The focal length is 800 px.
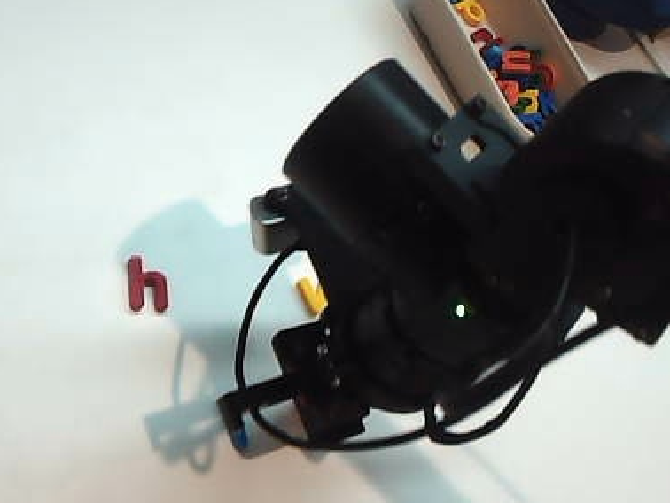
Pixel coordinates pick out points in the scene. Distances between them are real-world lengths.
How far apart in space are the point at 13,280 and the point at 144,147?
0.381 feet

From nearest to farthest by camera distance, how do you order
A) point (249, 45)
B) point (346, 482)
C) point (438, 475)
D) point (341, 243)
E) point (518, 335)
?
point (518, 335), point (341, 243), point (346, 482), point (438, 475), point (249, 45)

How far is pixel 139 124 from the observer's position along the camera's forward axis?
0.502 m

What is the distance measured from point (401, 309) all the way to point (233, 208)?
8.76 inches

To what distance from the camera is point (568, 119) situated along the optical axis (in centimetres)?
24.2

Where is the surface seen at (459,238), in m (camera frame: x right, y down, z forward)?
(0.043, -0.005, 0.275)

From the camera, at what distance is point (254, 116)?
0.547m

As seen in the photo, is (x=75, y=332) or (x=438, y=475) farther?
(x=438, y=475)

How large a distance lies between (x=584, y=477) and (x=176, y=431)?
0.975 feet

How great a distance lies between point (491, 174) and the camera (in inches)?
10.72

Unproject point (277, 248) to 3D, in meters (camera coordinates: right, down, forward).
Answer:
(-0.028, -0.001, 0.396)

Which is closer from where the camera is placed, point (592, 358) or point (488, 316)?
point (488, 316)

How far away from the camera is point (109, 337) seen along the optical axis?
0.440m

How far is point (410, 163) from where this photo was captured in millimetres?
275

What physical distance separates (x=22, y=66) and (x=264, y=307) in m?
0.195

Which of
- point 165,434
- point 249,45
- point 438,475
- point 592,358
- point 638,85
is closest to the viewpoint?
point 638,85

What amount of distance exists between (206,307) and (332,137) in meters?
0.219

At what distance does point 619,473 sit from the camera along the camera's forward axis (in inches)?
22.64

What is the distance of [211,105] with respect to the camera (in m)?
0.534

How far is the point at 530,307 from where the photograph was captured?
257mm

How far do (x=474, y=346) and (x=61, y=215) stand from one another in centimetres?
26.4

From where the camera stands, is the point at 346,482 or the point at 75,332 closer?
the point at 75,332

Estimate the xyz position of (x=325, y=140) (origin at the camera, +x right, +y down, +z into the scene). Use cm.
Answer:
(-0.3, -3.8, 28.2)
